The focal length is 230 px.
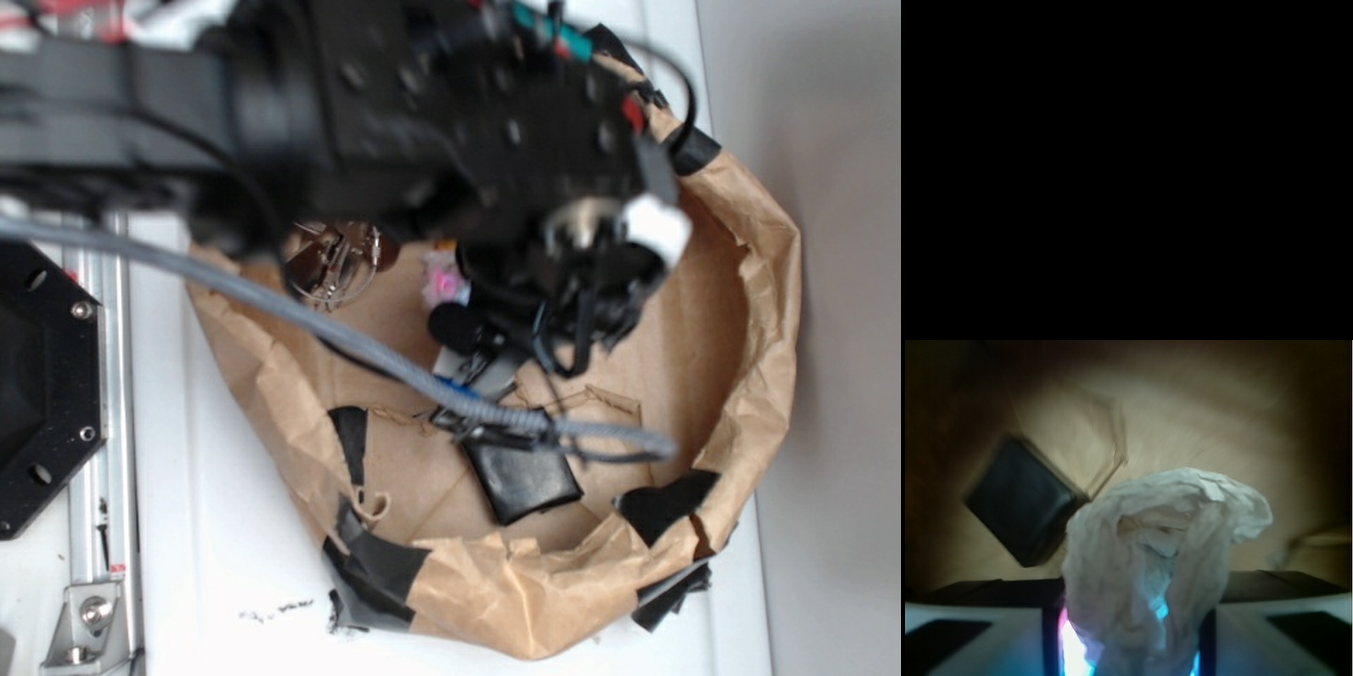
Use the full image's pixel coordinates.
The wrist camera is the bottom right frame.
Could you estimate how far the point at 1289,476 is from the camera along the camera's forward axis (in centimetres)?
12.7

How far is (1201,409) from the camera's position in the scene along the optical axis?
132 mm

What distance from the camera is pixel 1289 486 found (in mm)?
127

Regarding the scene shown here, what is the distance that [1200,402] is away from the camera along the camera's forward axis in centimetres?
13.2

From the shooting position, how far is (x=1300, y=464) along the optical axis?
0.126 m

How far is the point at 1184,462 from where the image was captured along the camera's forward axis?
0.433 feet

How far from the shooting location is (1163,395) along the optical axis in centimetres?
13.4

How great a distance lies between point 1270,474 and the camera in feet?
0.419

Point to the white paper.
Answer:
(1150, 572)
